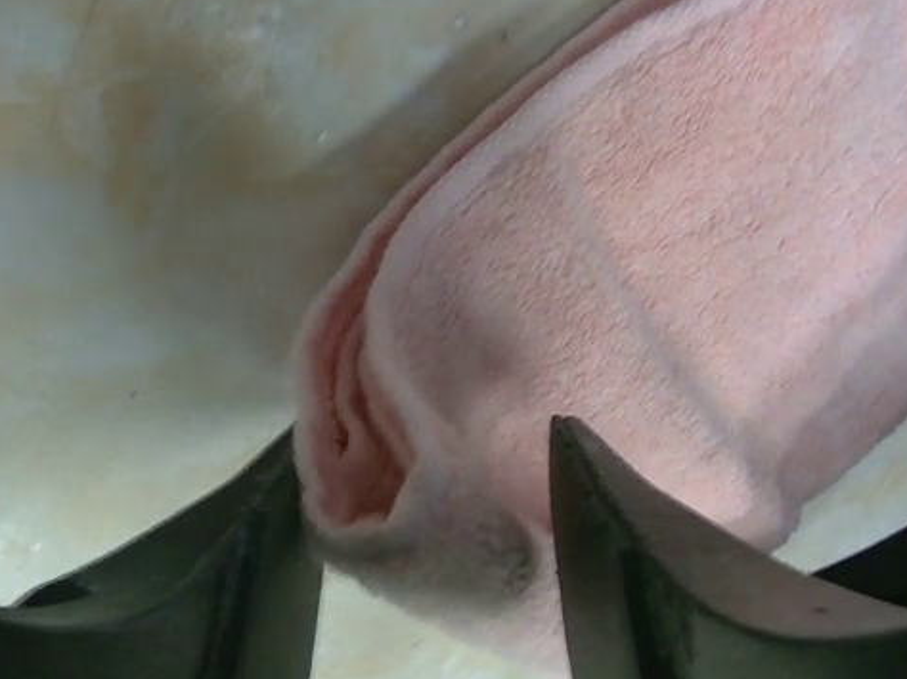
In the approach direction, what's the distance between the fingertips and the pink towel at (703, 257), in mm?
~47 mm.

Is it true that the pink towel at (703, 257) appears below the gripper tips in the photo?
No.

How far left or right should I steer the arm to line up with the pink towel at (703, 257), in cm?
5.8 cm to the right.

